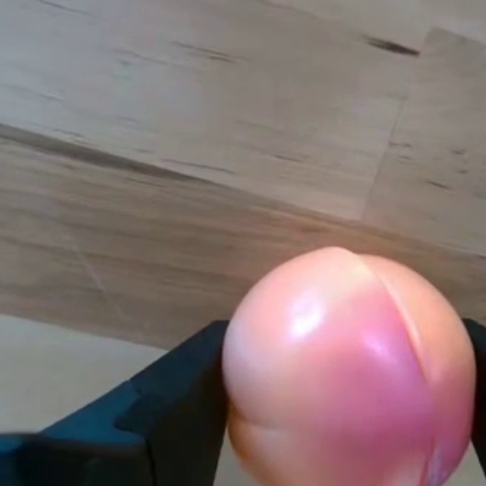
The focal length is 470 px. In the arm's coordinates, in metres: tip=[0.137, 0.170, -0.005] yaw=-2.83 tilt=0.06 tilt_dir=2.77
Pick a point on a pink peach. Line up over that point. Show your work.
Pink peach: at (348, 382)
Spot straight below the gripper: (347, 341)
Offset right in the picture ≈ -0.004 m
Offset up in the picture ≈ 0.010 m (as if seen from straight overhead; perspective puts the point's pixel below the landing spot)
Picture right, in the arm's axes = (cos(yaw), sin(yaw)) = (cos(-2.83), sin(-2.83)) = (-0.952, -0.307)
Picture up, in the arm's axes = (-sin(yaw), cos(yaw)) = (0.307, -0.952)
Move = offset right × picture right + offset up × picture up = -0.004 × (-0.952, -0.307) + 0.010 × (0.307, -0.952) = (0.007, -0.008) m
Goal = tip + move = (0.137, 0.170) + (0.007, -0.008) = (0.144, 0.162) m
Distance to move = √(0.007² + (-0.008)²) = 0.011 m
Lined up before moving (within 0.02 m)? 0.011 < 0.02, so yes
